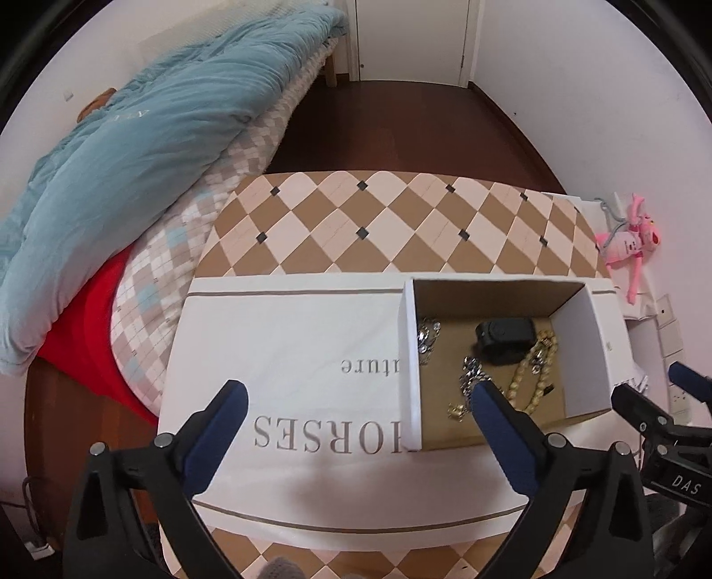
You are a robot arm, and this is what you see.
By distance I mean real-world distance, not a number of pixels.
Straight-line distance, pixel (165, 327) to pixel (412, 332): 0.27 metres.
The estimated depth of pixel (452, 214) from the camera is 0.31 metres.
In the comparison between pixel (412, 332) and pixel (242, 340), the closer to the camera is pixel (412, 332).
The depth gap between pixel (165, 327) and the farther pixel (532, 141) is 0.77 metres.
